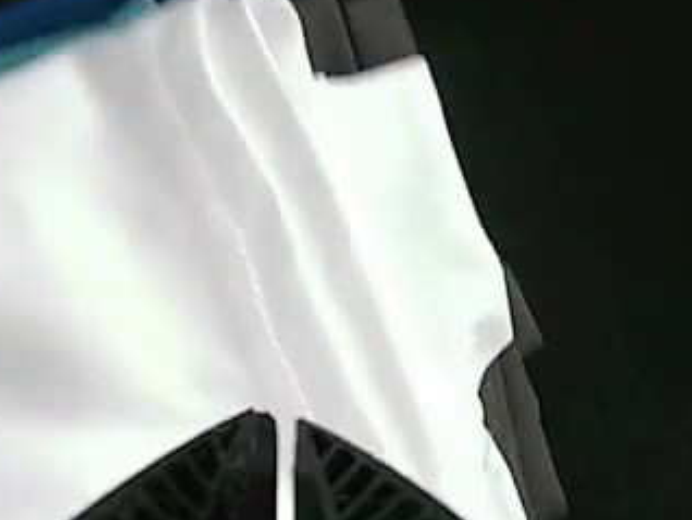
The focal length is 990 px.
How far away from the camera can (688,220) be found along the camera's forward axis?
10.95 inches

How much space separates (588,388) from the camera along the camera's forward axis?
267mm

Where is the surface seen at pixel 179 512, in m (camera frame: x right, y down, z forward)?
(-0.019, 0.029, 0.110)

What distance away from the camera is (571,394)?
266 millimetres

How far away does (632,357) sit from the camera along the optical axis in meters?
0.270

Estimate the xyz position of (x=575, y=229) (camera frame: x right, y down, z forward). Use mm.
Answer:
(63, -8, 274)

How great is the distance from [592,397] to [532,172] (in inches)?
2.48

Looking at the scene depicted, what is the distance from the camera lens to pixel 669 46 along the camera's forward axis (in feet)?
0.936

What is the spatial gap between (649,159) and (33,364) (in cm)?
17.5

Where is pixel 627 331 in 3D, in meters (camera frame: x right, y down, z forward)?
(0.076, 0.019, 0.271)

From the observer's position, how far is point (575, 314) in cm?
27.0

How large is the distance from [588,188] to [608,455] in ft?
0.239

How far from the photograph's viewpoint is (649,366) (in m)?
0.270

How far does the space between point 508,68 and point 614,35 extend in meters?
0.032

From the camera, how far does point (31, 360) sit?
20.4 centimetres

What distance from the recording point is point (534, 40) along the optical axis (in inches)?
11.06
